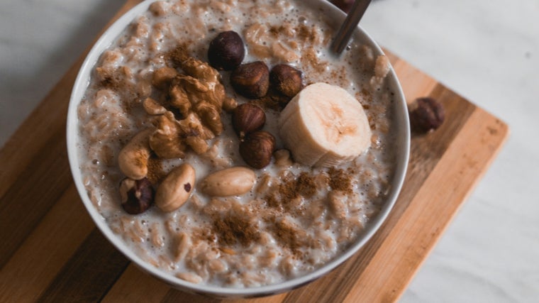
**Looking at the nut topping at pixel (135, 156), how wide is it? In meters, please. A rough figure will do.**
0.01 m

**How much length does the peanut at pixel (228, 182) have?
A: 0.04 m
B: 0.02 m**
B

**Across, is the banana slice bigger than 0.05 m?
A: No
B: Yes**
A

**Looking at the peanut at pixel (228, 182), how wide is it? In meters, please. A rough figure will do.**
0.01 m

